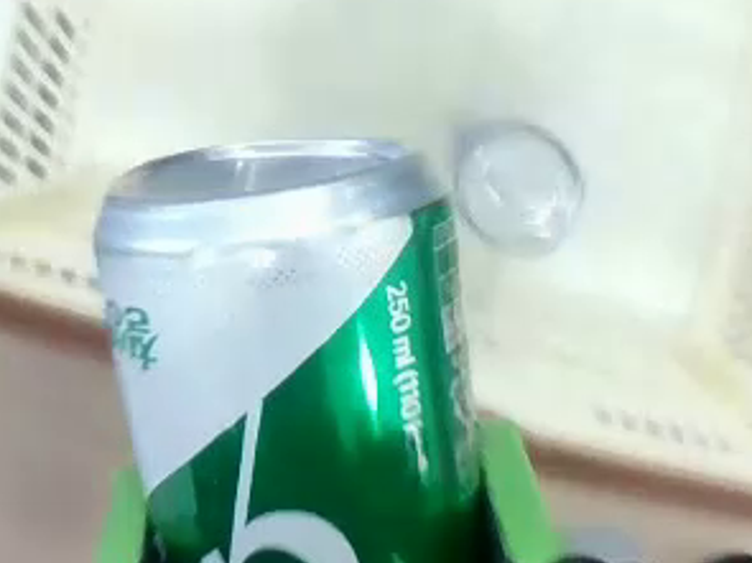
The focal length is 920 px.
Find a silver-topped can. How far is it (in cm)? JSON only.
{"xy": [317, 475], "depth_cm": 11.5}
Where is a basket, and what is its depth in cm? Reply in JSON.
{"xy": [681, 29], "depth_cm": 46.4}
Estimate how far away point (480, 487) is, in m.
0.127
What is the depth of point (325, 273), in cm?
11.2
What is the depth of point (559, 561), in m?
0.110
